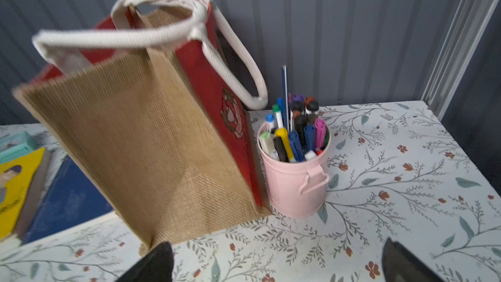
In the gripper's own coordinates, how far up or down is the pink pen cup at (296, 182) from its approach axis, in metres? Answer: Down by 0.076 m.
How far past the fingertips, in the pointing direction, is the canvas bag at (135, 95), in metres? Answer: Approx. 0.131 m.
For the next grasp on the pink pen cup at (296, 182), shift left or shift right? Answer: Right.
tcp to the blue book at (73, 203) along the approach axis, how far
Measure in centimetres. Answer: Approx. 19.4 cm.
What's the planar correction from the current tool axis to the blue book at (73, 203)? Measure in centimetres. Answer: Left by 33.7 cm, then down by 15.9 cm.
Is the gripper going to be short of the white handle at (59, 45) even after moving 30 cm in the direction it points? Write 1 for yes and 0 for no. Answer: 0
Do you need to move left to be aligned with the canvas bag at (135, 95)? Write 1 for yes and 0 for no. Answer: 1
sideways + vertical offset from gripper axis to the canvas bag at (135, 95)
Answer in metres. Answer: Left by 0.140 m, then up by 0.027 m.
